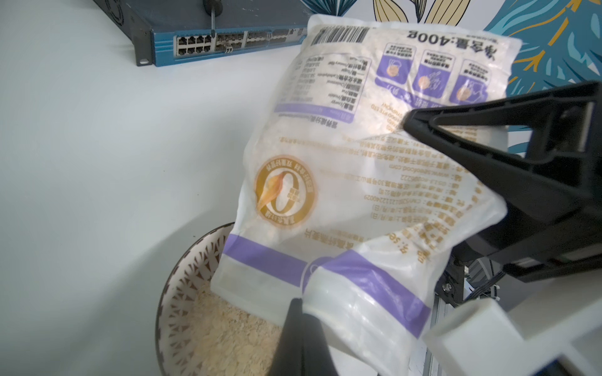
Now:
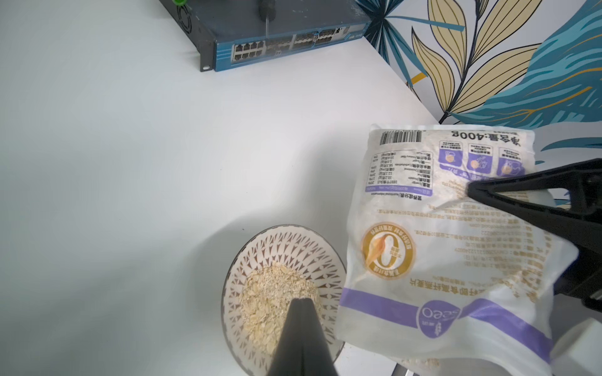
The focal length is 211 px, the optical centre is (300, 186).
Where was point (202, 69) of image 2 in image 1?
[139, 63]
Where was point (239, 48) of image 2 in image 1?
[182, 41]
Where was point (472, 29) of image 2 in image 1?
hidden
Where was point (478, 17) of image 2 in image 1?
[419, 16]
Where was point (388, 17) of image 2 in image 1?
hidden
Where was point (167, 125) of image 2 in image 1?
[91, 123]
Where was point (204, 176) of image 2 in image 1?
[142, 178]
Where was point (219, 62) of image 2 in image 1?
[158, 55]
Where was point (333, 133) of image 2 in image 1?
hidden
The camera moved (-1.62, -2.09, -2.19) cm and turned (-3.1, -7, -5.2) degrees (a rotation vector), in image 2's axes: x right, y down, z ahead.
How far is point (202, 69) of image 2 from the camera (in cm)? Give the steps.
In image 1: (139, 63)
Lens distortion: small, but non-square pixels can throw off triangulation
Depth by eye ≈ 30.8 cm
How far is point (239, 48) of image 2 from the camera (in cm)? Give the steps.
In image 1: (182, 41)
Lens distortion: small, but non-square pixels can throw off triangulation
Depth by eye ≈ 32.0 cm
